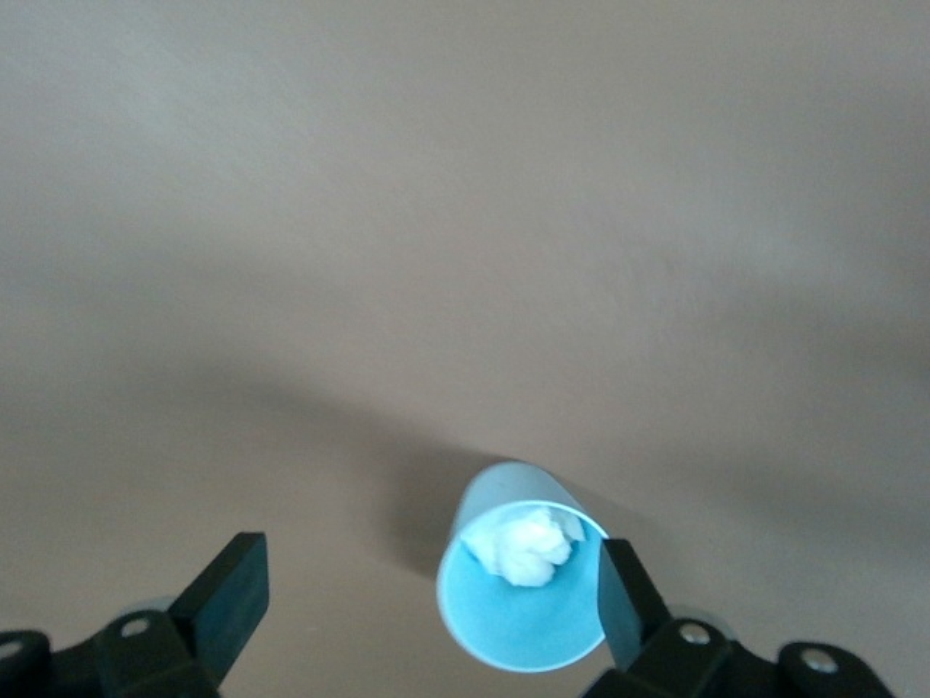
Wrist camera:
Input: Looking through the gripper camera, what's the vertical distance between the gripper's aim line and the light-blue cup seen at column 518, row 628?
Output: 73mm down
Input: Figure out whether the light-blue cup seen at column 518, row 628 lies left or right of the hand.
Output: right
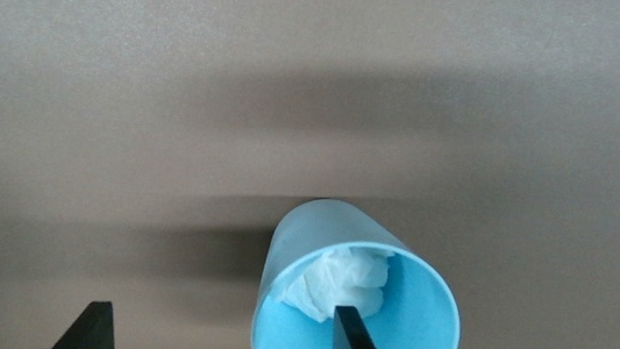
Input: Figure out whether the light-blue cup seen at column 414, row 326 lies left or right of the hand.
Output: right
